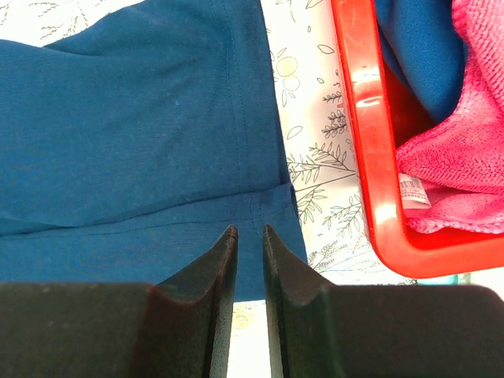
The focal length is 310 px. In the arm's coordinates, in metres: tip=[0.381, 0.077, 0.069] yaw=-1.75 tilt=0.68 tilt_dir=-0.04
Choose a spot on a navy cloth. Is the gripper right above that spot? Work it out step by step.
Navy cloth: at (142, 146)
Spot straight below the gripper: (258, 207)
Offset right in the picture ≈ -0.076 m
Offset up in the picture ≈ 0.038 m
Picture right, in the arm's axes = (cos(yaw), sin(yaw)) = (cos(-1.75), sin(-1.75)) = (-0.178, -0.984)
Picture up, in the arm's axes = (-sin(yaw), cos(yaw)) = (0.984, -0.178)
Move = offset right * picture right + offset up * picture up = -0.076 * (-0.178, -0.984) + 0.038 * (0.984, -0.178) = (0.051, 0.068) m
New position = tip + move = (0.381, 0.077) + (0.051, 0.068) = (0.432, 0.145) m
Distance to move = sqrt(0.051^2 + 0.068^2) = 0.085 m
Lined up (within 0.02 m)? 0.085 >= 0.02, so no
